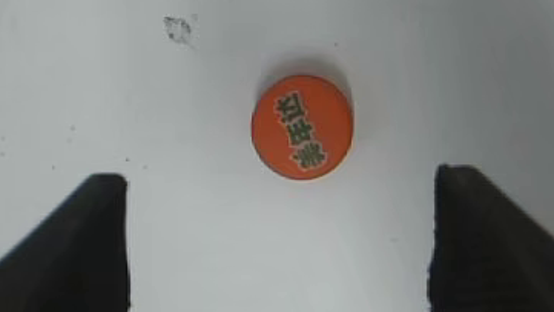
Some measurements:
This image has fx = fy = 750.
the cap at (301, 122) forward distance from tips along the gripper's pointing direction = 7.6 cm
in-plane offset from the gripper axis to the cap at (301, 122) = 0.7 cm right; 2.1 cm down
